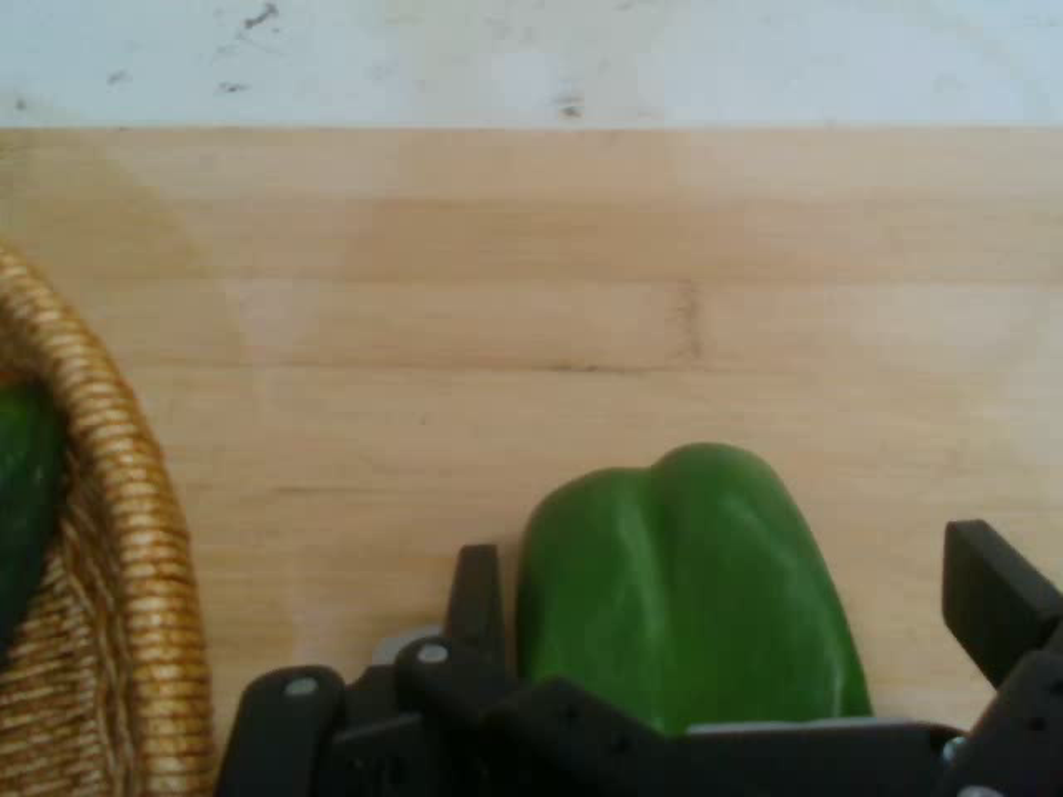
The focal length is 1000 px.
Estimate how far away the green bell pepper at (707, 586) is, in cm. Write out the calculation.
True span ≈ 5.6 cm
Endpoints: (518, 604), (827, 576)
Span in pixels = √((827 - 518)² + (604 - 576)²) = 310 px
Distance = focal length · true span / span in pixels = 1000 · 5.6 / 310 = 18.1 cm
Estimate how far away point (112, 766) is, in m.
0.22
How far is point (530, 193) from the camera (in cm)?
27.4
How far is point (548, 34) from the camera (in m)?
0.29
